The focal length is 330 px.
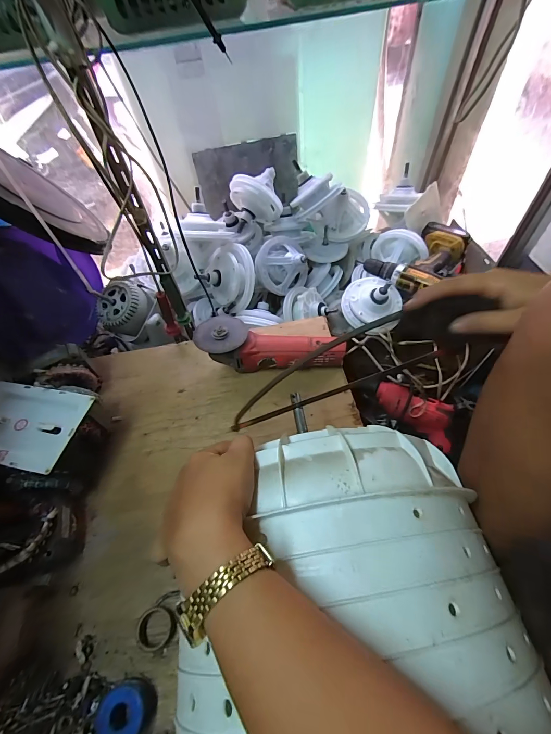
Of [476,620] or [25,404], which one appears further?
[25,404]

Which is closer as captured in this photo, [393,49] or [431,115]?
[393,49]

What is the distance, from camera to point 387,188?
39.03 inches

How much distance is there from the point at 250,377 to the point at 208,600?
49.3 centimetres

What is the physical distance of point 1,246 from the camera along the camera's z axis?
1.967 feet

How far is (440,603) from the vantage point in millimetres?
204

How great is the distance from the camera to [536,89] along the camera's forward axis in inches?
25.08

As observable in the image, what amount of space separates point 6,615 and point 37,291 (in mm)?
554

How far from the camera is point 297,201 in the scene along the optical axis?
32.67 inches

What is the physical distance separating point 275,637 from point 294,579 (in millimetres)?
52

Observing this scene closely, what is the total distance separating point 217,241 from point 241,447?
64.8 centimetres

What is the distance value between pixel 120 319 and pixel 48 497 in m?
0.383

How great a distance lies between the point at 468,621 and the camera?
20.2 centimetres

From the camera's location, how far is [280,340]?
2.104 feet

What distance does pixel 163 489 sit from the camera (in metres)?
0.545

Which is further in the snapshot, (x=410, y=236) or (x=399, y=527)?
(x=410, y=236)

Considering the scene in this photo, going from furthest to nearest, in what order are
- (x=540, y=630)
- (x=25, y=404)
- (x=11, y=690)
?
(x=540, y=630)
(x=25, y=404)
(x=11, y=690)

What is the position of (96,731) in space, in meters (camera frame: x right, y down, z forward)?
(-0.206, 0.421, 0.378)

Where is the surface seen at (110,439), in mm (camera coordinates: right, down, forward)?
(-305, 134, 604)

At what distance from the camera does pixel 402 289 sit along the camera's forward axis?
0.801 metres

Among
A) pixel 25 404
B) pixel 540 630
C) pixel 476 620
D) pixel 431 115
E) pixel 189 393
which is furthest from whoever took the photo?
pixel 431 115

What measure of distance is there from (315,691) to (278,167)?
102.3 cm

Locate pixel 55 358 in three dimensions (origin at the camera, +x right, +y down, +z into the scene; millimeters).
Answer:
(-392, -15, 583)
